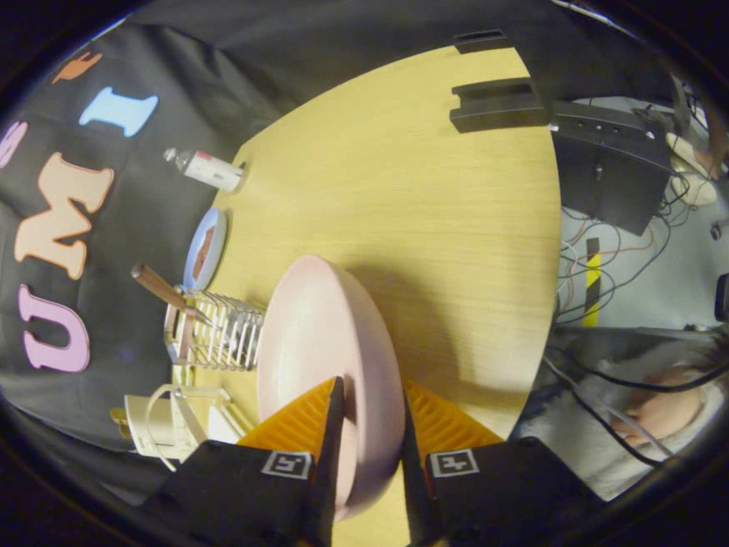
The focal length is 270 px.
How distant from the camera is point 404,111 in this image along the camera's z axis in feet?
0.79

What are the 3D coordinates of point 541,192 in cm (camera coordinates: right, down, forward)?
(11.4, -6.1, 14.2)

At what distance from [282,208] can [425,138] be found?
0.762 feet

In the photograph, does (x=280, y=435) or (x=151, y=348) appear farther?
(x=151, y=348)

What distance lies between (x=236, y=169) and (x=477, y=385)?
2.046ft

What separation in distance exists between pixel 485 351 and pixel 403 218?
133 millimetres

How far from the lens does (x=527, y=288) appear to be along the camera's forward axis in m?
0.14

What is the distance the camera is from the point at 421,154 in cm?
21.6

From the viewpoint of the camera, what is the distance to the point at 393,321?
0.674ft

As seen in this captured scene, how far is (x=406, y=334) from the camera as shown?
0.20 m

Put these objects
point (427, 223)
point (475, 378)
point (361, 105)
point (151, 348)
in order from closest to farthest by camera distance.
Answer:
1. point (475, 378)
2. point (427, 223)
3. point (361, 105)
4. point (151, 348)

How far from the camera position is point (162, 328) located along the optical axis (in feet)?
2.33

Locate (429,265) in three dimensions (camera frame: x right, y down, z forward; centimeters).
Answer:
(4.7, -0.7, 19.3)

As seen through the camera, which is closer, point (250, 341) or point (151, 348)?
point (250, 341)

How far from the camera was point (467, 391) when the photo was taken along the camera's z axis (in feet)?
0.50

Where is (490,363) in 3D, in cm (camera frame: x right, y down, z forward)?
(7.8, 6.5, 14.9)

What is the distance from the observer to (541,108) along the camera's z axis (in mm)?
123

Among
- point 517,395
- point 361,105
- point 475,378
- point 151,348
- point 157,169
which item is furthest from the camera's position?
point 151,348

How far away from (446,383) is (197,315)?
0.22 metres

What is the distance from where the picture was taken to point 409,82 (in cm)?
24.6

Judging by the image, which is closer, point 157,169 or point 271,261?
point 271,261

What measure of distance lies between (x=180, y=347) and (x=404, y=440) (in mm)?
205

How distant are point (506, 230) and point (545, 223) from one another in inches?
1.08
